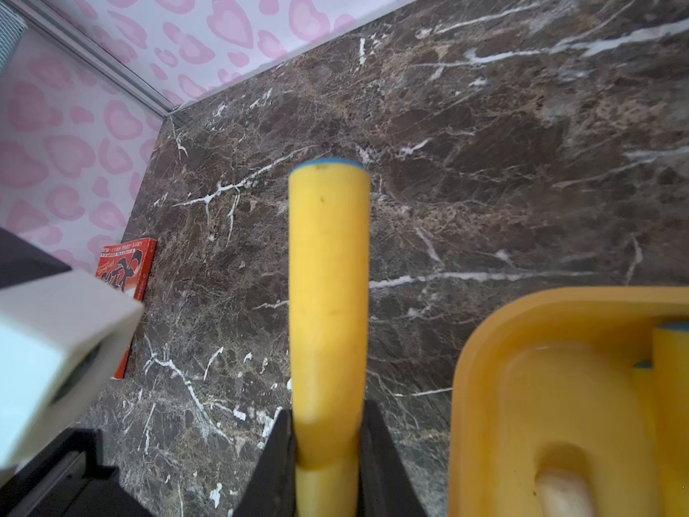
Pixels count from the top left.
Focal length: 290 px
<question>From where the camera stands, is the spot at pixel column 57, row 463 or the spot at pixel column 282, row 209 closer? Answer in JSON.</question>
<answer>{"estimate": "spot at pixel column 57, row 463"}</answer>
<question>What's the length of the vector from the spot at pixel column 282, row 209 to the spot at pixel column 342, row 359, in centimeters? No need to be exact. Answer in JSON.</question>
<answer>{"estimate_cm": 27}</answer>
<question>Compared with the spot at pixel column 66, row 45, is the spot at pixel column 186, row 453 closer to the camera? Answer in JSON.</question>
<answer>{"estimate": true}</answer>
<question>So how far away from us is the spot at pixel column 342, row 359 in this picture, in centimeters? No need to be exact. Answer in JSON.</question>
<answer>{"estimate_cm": 8}</answer>
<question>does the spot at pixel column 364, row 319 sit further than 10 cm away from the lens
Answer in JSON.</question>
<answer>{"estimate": false}</answer>
